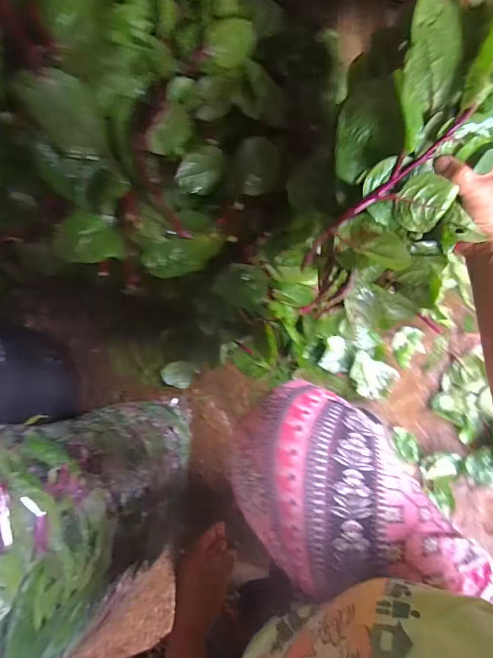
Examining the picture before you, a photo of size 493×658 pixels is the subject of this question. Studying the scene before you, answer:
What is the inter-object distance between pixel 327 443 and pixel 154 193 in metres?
0.39

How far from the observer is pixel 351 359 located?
768mm

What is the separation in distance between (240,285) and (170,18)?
32.9cm

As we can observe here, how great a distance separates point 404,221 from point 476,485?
55.9 centimetres

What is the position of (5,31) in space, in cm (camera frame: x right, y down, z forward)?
(-23.2, -28.6, 42.9)

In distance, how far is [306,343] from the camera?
741 mm

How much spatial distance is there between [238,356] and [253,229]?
28.1 centimetres

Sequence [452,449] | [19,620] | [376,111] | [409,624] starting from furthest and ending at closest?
[452,449] > [376,111] > [19,620] > [409,624]

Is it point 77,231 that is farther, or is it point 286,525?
point 77,231

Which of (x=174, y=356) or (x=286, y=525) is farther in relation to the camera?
(x=174, y=356)

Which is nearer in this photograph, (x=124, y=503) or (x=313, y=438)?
(x=313, y=438)

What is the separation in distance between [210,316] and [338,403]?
1.172ft

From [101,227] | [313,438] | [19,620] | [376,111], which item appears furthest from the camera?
[101,227]

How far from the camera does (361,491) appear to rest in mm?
316

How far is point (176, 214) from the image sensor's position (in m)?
0.53

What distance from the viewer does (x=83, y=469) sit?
0.48 meters

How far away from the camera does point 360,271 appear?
445 millimetres

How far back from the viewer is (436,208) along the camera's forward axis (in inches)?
15.85

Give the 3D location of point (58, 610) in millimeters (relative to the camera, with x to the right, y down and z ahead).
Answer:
(-186, 280, 386)

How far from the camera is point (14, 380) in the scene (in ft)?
2.02

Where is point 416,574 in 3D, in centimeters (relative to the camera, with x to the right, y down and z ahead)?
(14.7, 21.3, 31.9)

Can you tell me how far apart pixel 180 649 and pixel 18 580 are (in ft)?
0.66

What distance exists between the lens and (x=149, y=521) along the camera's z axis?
1.828 feet
